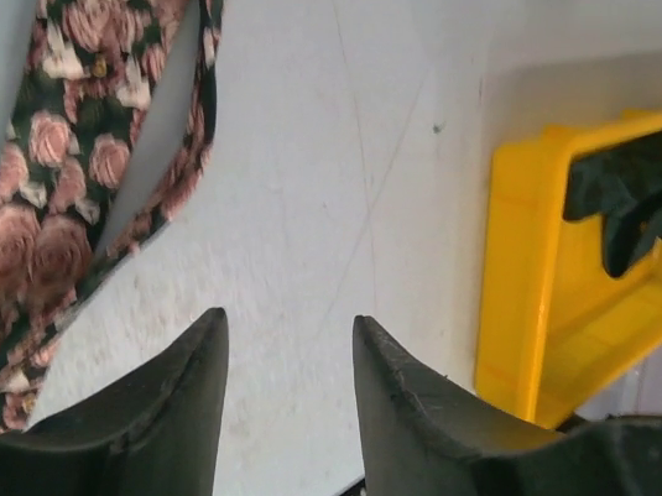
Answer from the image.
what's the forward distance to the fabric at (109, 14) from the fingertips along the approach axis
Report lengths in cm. About 13.2 cm.
